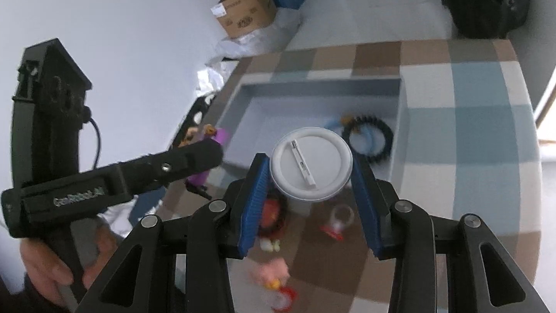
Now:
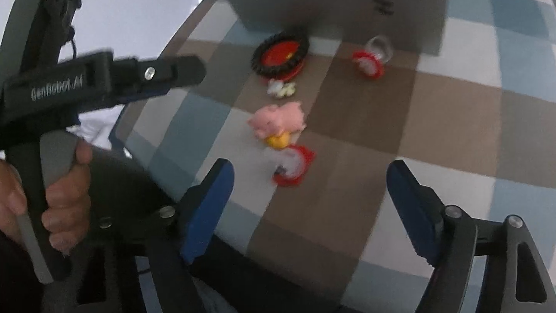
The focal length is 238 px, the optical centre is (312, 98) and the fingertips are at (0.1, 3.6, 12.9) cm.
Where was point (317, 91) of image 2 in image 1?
[296, 248]
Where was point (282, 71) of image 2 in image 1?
[269, 229]
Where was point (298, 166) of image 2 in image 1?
[287, 301]
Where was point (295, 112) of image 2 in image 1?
[281, 267]
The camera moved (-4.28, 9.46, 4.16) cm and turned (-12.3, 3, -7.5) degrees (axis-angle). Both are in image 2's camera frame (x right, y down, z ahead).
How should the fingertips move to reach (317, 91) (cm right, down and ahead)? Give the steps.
Match in image 1: (296, 248)
Lens distortion: too large to triangulate
Depth by eye ≈ 16.8 cm
Right of the camera = (x - centre x) × depth / focal length = (317 - 312) × 16.8 / 238 = 0.4 cm
Down from the camera = (y - centre y) × depth / focal length = (91 - 98) × 16.8 / 238 = -0.5 cm
From the fingertips = (right, down, depth) - fingertips = (0.4, -0.5, 16.8) - (0.1, 3.6, 12.9) = (0.3, -4.1, 3.9) cm
Between the fingers? no
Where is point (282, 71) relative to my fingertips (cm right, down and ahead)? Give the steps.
Match in image 1: (269, 229)
Lens distortion: too large to triangulate
Depth by eye ≈ 16.9 cm
Right of the camera = (x - centre x) × depth / focal length = (282 - 312) × 16.9 / 238 = -2.1 cm
Down from the camera = (y - centre y) × depth / focal length = (71 - 98) × 16.9 / 238 = -1.9 cm
From the fingertips = (right, down, depth) - fingertips = (-2.1, -1.9, 16.9) - (0.1, 3.6, 12.9) = (-2.2, -5.5, 4.0) cm
Between the fingers? no
